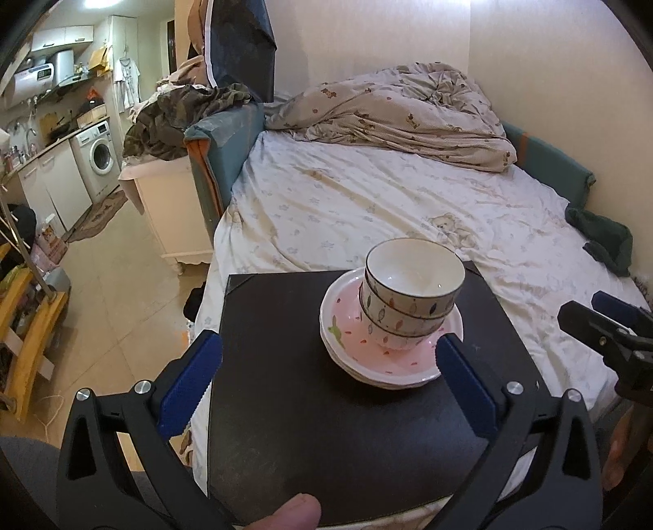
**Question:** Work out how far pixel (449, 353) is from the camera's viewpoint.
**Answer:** Around 8.8 centimeters.

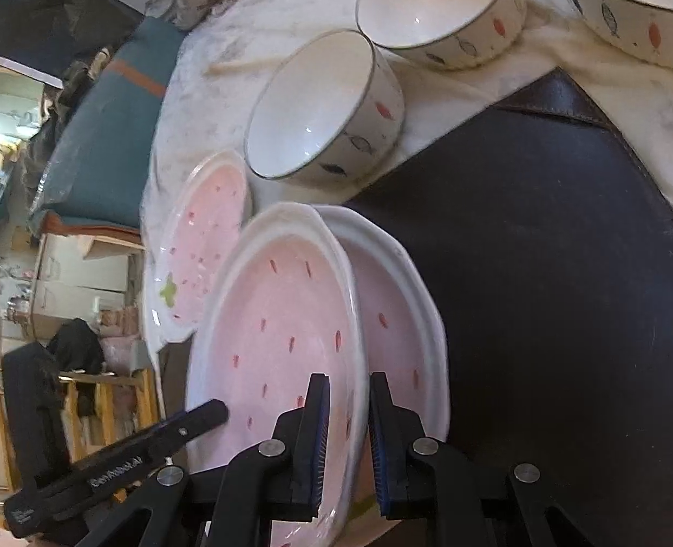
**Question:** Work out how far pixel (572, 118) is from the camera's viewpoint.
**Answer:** Around 11.6 centimeters.

